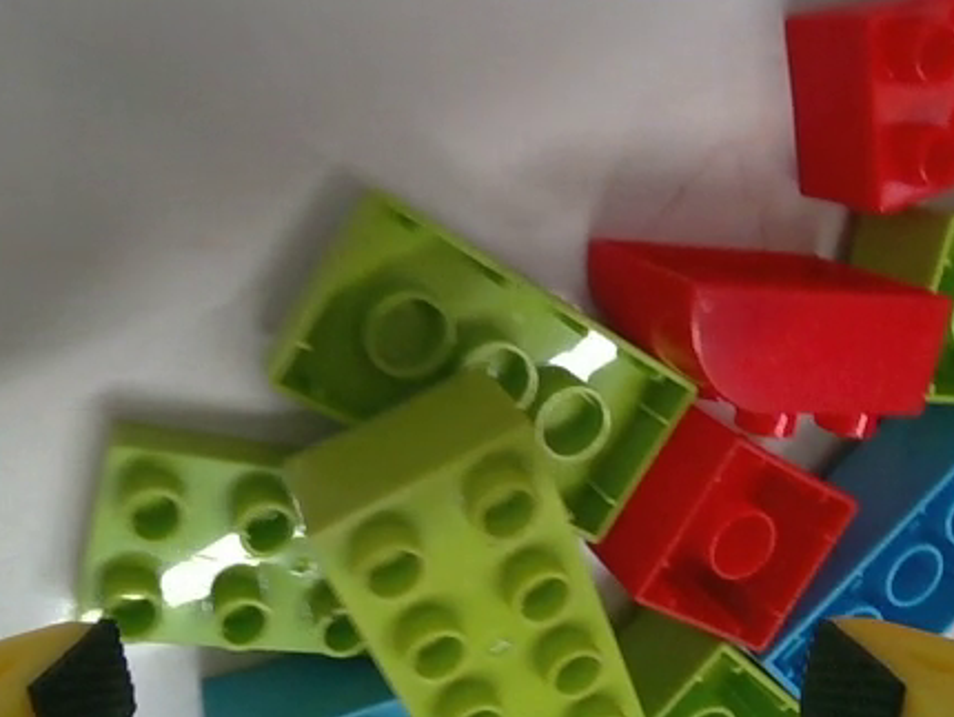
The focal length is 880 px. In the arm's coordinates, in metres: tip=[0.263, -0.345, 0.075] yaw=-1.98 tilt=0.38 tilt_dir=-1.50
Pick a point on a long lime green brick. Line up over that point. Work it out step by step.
Long lime green brick: pixel (469, 618)
Spot straight below the gripper: (413, 577)
Offset right in the picture: about 0.008 m
Offset up in the picture: about -0.009 m
Picture right, in the arm's axes = (cos(yaw), sin(yaw)) = (cos(-1.98), sin(-1.98)) = (-0.398, -0.917)
Picture up, in the arm's axes = (-sin(yaw), cos(yaw)) = (0.917, -0.398)
Move = offset right * picture right + offset up * picture up = 0.008 * (-0.398, -0.917) + (-0.009) * (0.917, -0.398) = (-0.011, -0.004) m
Goal = tip + move = (0.263, -0.345) + (-0.011, -0.004) = (0.252, -0.349) m
Length of the move = sqrt((-0.011)^2 + (-0.004)^2) = 0.012 m
Lined up already (within 0.02 m)? 0.012 < 0.02, so yes
